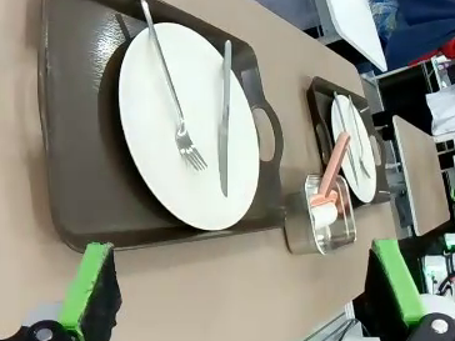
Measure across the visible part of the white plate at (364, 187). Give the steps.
Actual size ≈ 25.2 cm
Edge pixels: (340, 96), (368, 201)
Size in the image = √((368 - 340)² + (201 - 96)²) = 109 px
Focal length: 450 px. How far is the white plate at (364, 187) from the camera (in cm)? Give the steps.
Depth = focal length · actual size / size in the image = 450 · 25.2 / 109 = 104.0 cm
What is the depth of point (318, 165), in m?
0.862
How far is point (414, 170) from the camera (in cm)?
228.9
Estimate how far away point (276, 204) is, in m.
0.657
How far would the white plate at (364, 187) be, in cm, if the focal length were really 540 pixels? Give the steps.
Depth = focal length · actual size / size in the image = 540 · 25.2 / 109 = 124.8 cm
